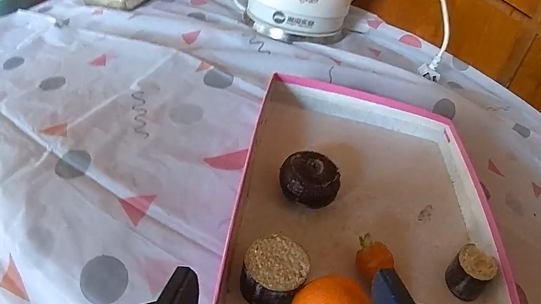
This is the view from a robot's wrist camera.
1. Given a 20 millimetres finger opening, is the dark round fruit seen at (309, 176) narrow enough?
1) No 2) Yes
1) No
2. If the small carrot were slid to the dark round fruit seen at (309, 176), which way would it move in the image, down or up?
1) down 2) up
2) up
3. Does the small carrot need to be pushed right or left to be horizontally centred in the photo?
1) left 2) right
1) left
